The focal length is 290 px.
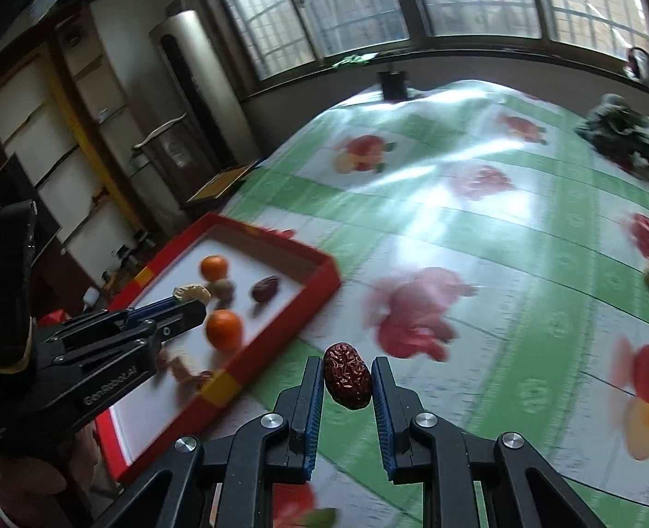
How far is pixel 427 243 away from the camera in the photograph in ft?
0.83

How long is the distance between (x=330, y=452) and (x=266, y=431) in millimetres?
105

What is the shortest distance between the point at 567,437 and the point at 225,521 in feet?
0.59

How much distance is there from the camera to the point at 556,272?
0.584 feet

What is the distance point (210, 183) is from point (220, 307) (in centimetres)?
165.7

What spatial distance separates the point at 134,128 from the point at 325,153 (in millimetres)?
1868

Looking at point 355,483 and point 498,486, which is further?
point 355,483

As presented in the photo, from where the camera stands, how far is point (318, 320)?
0.23 metres

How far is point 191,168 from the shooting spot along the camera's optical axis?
166.5 cm

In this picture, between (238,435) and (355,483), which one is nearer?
(238,435)

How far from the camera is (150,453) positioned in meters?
0.14

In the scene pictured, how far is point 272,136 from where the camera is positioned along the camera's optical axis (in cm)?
193.9

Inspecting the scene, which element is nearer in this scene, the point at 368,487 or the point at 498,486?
the point at 498,486

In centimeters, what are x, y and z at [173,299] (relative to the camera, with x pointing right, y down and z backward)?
(-11.1, 2.3, -18.6)

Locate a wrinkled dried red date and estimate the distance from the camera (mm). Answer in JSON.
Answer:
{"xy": [347, 375], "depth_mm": 107}

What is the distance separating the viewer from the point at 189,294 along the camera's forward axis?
0.19m

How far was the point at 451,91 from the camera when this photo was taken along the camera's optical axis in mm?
442

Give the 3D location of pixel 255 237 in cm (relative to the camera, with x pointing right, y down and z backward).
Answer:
(-8.3, -3.2, -33.5)

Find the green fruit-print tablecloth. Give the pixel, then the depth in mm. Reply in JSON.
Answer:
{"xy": [501, 253], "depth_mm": 213}
